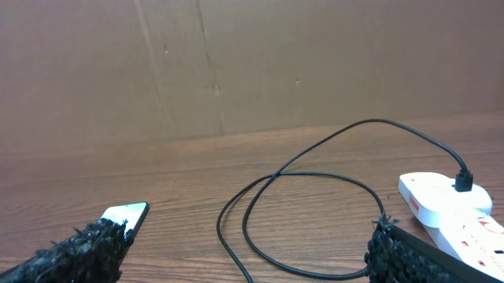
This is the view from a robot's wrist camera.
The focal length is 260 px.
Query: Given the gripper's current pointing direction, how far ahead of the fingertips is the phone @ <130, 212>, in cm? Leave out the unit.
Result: 25.3
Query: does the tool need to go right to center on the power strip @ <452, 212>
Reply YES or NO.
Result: YES
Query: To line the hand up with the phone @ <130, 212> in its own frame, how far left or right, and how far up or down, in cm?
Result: 19.5 left and 20.7 down
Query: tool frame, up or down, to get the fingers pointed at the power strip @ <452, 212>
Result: down
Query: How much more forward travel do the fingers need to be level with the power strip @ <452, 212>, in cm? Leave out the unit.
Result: 13.8
